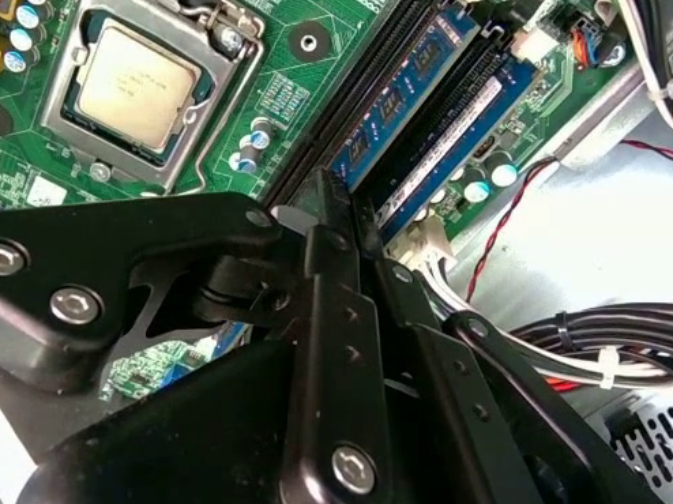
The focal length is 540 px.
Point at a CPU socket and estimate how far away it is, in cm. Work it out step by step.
Pixel: (155, 56)
Edge pixels: (72, 29), (225, 120)
Apparent span = sqrt((225 - 72)^2 + (120 - 29)^2) = 178 px
Physical span: about 5.0 cm
Depth = focal length * physical span / apparent span = 540 * 5.0 / 178 = 15.2 cm
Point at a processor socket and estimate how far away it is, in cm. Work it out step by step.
Pixel: (138, 85)
Edge pixels: (87, 62), (182, 114)
Apparent span = sqrt((182 - 87)^2 + (114 - 62)^2) = 108 px
Physical span: about 3.1 cm
Depth = focal length * physical span / apparent span = 540 * 3.1 / 108 = 15.5 cm
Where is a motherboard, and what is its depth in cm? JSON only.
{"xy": [44, 63], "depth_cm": 16.3}
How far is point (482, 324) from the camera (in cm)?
12.5
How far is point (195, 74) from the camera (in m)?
0.158
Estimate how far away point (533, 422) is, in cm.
10.4
